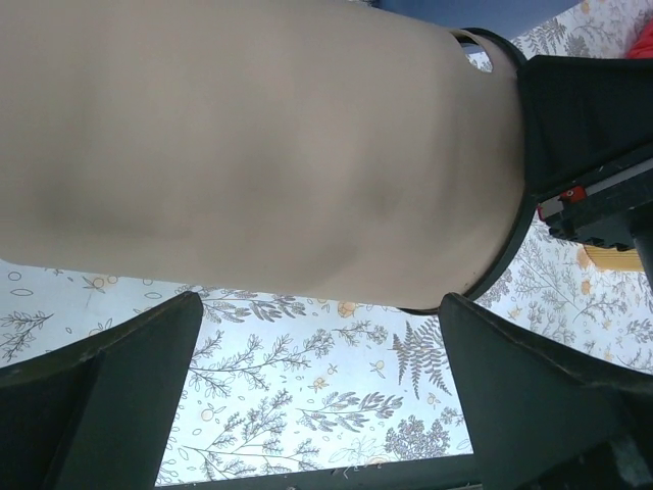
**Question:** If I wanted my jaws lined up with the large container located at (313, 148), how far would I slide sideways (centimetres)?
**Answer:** Maybe 0.2 cm left.

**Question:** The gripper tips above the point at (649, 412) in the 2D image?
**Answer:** Yes.

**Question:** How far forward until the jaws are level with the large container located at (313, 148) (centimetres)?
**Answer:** Still 5.0 cm.

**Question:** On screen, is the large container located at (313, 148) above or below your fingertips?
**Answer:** In the photo, the large container located at (313, 148) is above the fingertips.

